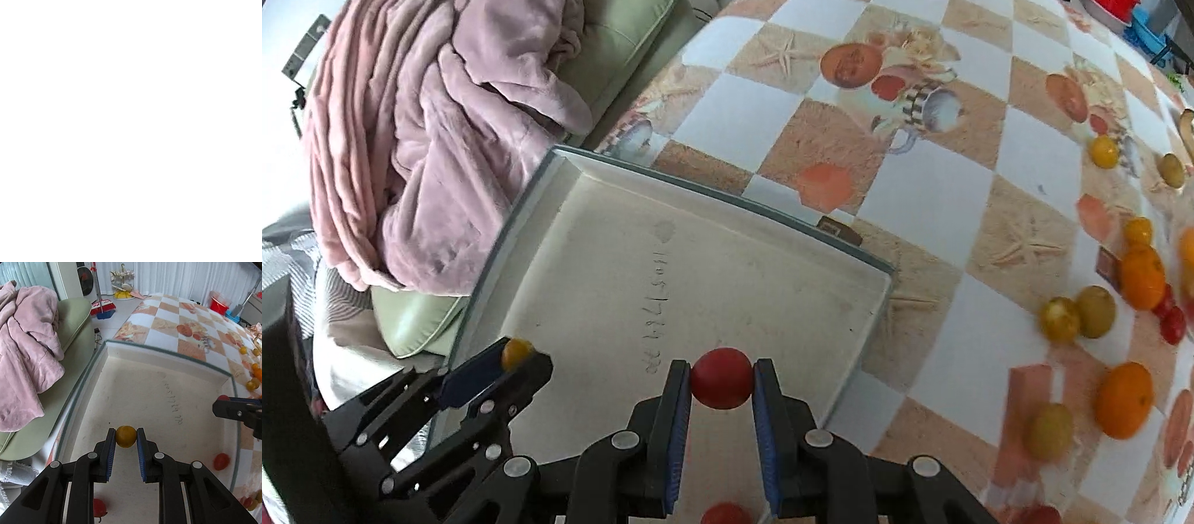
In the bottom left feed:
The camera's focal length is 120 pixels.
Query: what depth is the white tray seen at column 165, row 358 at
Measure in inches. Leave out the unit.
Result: 6.8
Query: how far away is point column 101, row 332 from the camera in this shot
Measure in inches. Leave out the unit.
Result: 45.1
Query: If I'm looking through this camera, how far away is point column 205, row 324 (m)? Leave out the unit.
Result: 0.286
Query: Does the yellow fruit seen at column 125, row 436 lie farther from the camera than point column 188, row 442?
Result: No.
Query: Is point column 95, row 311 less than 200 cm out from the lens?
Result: Yes.
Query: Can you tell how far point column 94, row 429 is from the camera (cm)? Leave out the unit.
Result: 14.3
